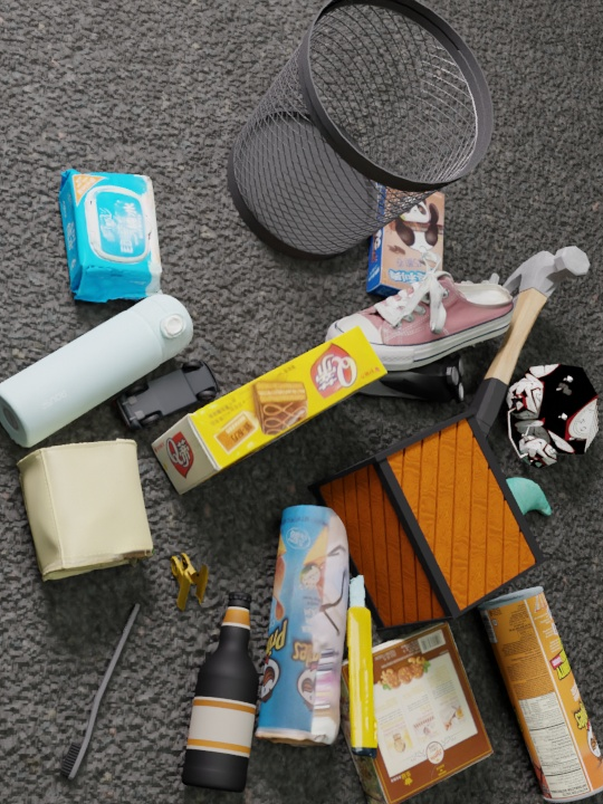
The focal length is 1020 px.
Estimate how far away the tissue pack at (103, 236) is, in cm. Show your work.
Edge pixels: (104, 172), (104, 302)
Physical span parallel to the image plane ≈ 13.4 cm
Apparent span = 302 - 172 = 130 px
Depth = focal length * physical span / apparent span = 1020 * 13.4 / 130 = 105.1 cm
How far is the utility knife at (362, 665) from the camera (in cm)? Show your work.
Edge pixels: (355, 577), (363, 755)
Physical span parallel to the image plane ≈ 17.8 cm
Apparent span = sqrt((363 - 355)^2 + (755 - 577)^2) = 178 px
Depth = focal length * physical span / apparent span = 1020 * 17.8 / 178 = 102.0 cm
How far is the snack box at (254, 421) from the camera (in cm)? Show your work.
Edge pixels: (162, 468), (371, 345)
Physical span parallel to the image plane ≈ 24.8 cm
Apparent span = sqrt((371 - 162)^2 + (468 - 345)^2) = 243 px
Depth = focal length * physical span / apparent span = 1020 * 24.8 / 243 = 104.1 cm
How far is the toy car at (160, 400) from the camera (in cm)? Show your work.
Edge pixels: (119, 416), (214, 374)
Physical span parallel to the image plane ≈ 10.5 cm
Apparent span = sqrt((214 - 119)^2 + (416 - 374)^2) = 104 px
Depth = focal length * physical span / apparent span = 1020 * 10.5 / 104 = 103.0 cm
